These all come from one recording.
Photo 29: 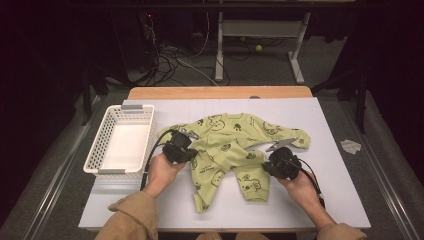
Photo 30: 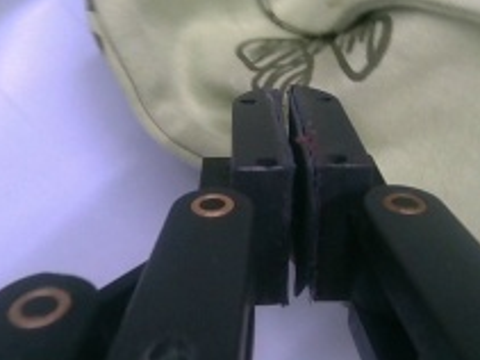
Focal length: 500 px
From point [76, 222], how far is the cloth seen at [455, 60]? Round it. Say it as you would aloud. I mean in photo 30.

Ten centimetres.

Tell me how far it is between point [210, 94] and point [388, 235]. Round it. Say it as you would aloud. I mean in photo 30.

Six centimetres.

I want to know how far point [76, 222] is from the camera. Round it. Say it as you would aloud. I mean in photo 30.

Thirteen centimetres.

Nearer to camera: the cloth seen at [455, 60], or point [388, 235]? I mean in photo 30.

Point [388, 235].

